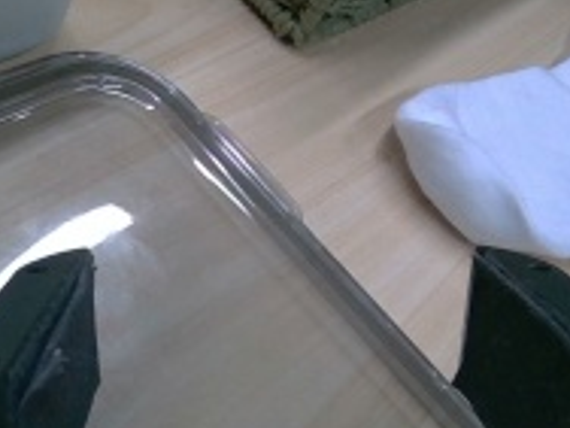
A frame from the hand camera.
measured depth of point (313,268) (cm) = 18.7
point (195,329) / the white sock at pixel (559,147) distance (cm) = 19.4
closer: the white sock at pixel (559,147) or point (483,341) = point (483,341)
depth reading for point (195,329) (cm) = 15.9
